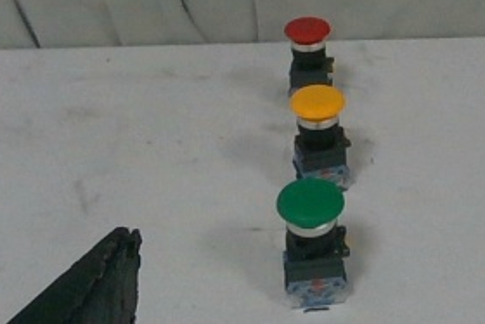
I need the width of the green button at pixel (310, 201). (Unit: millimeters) 39 mm
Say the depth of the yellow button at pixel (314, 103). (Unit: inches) 18.3 in
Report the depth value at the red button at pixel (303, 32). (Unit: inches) 22.1 in
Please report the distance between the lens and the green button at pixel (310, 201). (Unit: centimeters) 40.6 cm
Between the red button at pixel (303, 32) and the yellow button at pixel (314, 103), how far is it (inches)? 4.4 in
